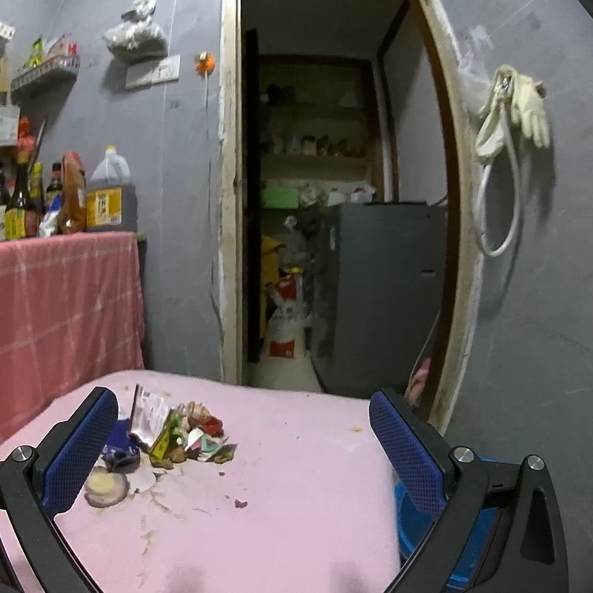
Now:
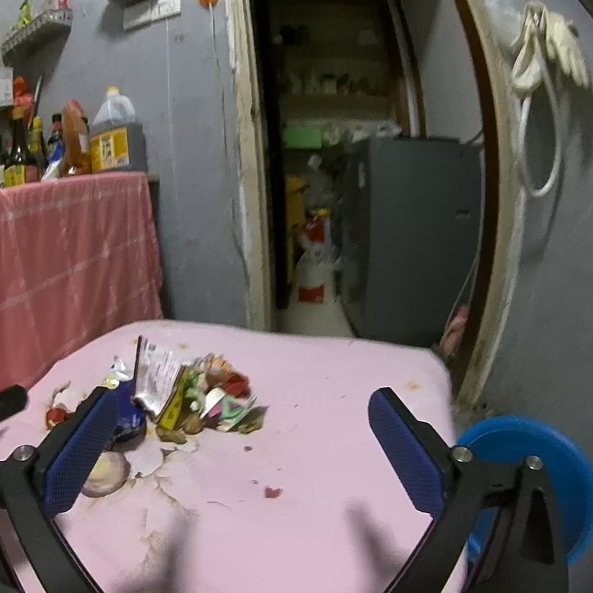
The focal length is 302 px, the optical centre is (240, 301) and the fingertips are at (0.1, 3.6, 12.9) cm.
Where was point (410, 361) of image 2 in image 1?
[359, 411]
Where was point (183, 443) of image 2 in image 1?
[171, 469]
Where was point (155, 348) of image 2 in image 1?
[149, 394]
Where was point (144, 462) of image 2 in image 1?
[141, 481]
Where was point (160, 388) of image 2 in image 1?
[153, 426]
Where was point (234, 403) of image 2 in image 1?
[210, 441]
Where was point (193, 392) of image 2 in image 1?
[178, 430]
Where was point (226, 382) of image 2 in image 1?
[204, 424]
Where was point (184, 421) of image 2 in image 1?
[171, 452]
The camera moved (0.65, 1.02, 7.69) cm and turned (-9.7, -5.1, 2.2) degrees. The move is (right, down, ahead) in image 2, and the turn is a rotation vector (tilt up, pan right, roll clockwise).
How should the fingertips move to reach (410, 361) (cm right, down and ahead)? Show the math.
Same point in image 1: (359, 411)
Lens distortion: too large to triangulate
Depth ≈ 29.1 cm
Right of the camera ≈ 18.8 cm
Down from the camera ≈ 6.6 cm
Offset = (right, down, depth) - fingertips = (18.8, 6.6, 29.1) - (0.1, 3.6, 12.9) = (18.7, 3.0, 16.2) cm
If I closed now, would that point be between the fingertips? no
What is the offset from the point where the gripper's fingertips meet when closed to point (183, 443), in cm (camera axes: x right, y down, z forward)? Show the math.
Same point in image 1: (171, 469)
Lens distortion: too large to triangulate
Depth ≈ 22.2 cm
Right of the camera ≈ -4.7 cm
Down from the camera ≈ 11.5 cm
Offset = (right, down, depth) - fingertips = (-4.7, 11.5, 22.2) - (0.1, 3.6, 12.9) = (-4.8, 7.9, 9.3) cm
If I closed now, would that point be between the fingertips? no
